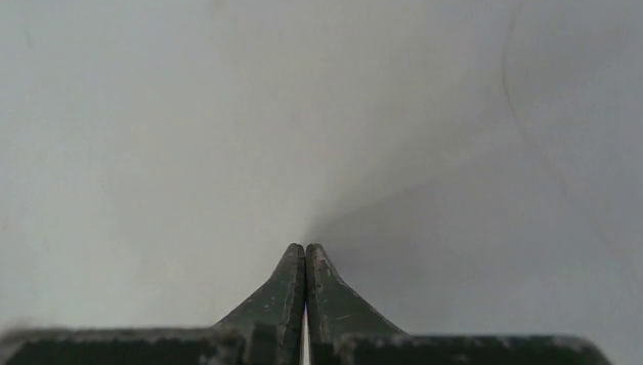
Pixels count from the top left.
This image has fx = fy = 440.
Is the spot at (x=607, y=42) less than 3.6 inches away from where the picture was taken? nope
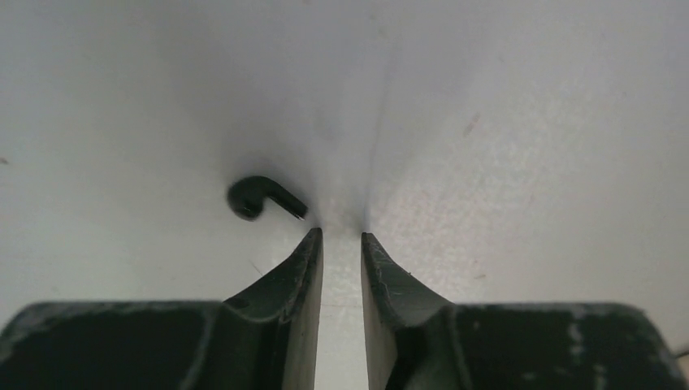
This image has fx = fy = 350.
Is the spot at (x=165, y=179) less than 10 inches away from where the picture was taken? yep
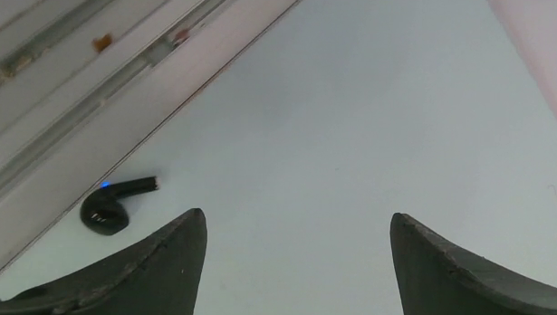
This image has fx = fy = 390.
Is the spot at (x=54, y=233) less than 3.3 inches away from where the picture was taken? nope
